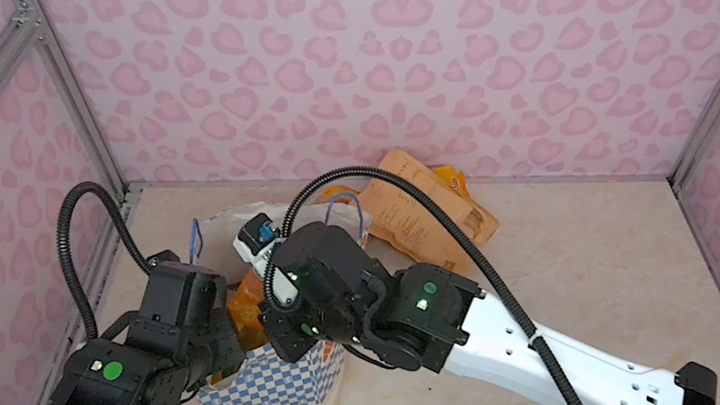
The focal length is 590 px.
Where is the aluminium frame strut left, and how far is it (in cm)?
(16, 40), 87.7 cm
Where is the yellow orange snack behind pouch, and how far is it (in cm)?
(447, 171), 117.8 cm
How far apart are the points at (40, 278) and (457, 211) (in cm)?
72.7
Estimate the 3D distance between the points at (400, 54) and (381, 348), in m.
0.694
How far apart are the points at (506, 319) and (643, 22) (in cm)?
75.9
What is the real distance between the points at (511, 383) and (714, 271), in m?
0.862
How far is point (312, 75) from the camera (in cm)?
107.1
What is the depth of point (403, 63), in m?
1.056
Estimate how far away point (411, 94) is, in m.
1.102
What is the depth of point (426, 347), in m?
0.484
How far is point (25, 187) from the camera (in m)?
0.960
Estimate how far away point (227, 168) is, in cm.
123.9
